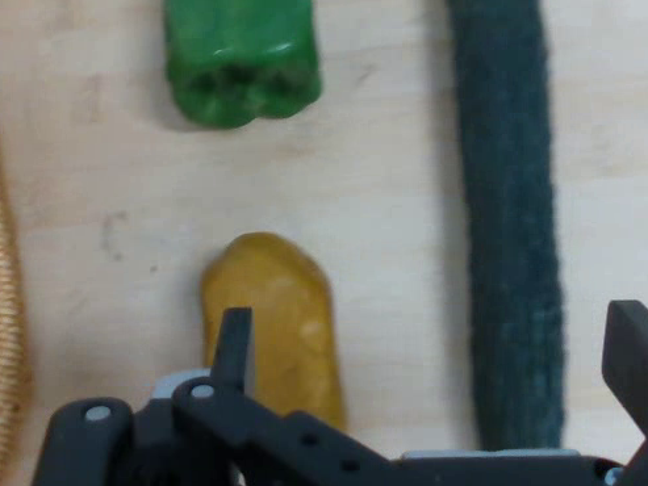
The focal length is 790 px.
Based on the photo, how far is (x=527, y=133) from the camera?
0.32 m

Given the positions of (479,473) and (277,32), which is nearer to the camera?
(479,473)

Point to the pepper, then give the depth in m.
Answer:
(239,20), 0.299 m

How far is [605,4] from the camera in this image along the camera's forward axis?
35.6 cm

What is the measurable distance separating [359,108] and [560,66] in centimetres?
8.9

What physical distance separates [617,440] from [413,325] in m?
0.09

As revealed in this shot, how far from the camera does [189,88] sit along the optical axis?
0.31m

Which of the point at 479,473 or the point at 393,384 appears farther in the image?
the point at 393,384

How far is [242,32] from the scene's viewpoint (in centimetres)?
29.7

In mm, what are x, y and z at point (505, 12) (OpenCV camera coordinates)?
(73, -93, 324)

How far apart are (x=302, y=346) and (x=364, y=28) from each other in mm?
157

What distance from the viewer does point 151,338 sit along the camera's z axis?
12.81 inches

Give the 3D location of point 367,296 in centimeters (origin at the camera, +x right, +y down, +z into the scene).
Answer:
(1.8, 2.2, 32.6)

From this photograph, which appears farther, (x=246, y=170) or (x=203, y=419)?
(x=246, y=170)

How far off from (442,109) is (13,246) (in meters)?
0.19

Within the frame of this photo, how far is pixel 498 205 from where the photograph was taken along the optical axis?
0.31m

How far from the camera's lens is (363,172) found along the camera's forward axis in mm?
341

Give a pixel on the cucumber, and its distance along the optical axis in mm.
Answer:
[508,175], 312 mm

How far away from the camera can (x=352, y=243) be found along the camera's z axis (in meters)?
0.33
